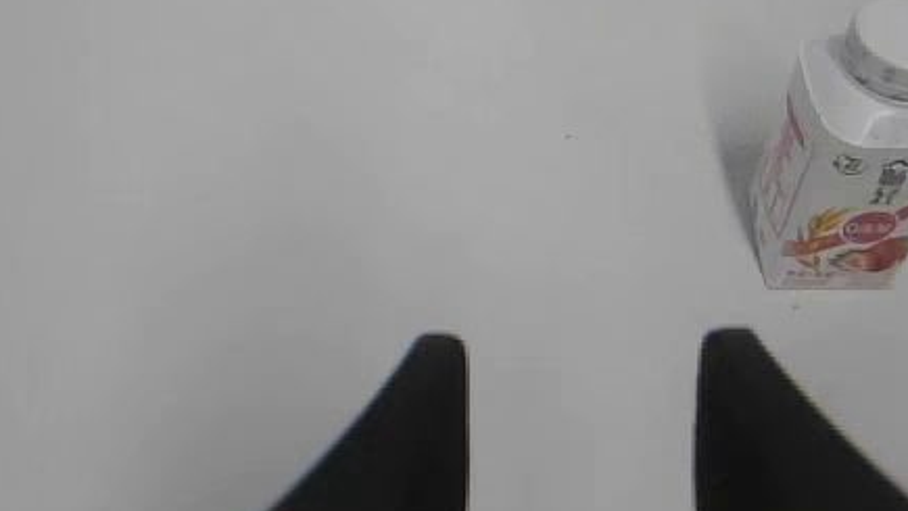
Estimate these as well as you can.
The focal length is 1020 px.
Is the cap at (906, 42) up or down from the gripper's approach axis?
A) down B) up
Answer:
A) down
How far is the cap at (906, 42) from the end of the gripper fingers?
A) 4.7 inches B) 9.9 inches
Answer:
B) 9.9 inches
